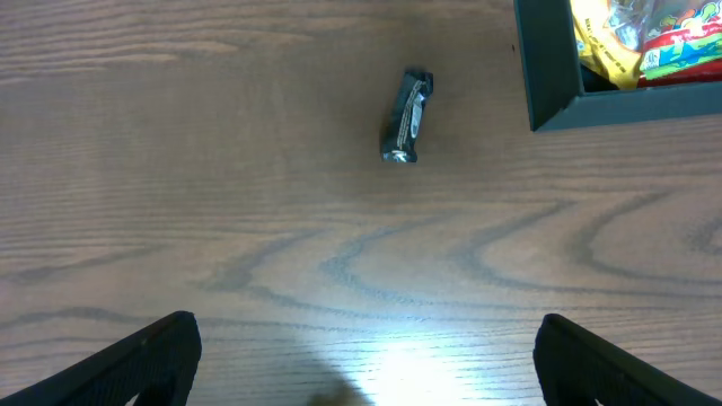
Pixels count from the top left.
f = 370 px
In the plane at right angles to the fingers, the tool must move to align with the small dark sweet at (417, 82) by 0.045 m to the right and 0.028 m up.
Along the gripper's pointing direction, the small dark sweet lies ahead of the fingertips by 0.251 m.
